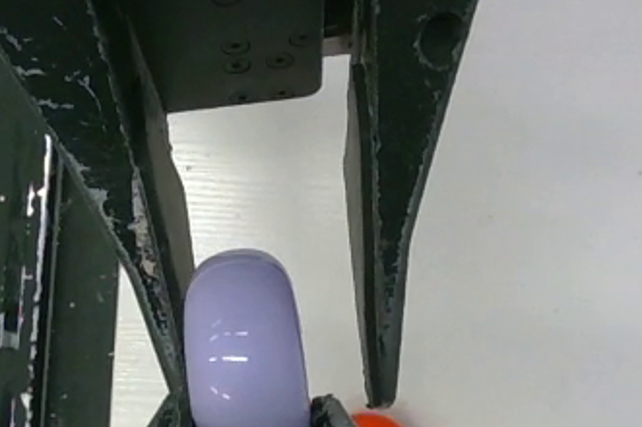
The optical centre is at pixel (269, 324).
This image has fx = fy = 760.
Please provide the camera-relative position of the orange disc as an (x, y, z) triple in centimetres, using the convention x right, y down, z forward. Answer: (5.4, 4.9, 37.1)
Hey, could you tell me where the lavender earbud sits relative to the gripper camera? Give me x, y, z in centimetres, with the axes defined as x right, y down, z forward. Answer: (-0.5, -0.1, 12.9)
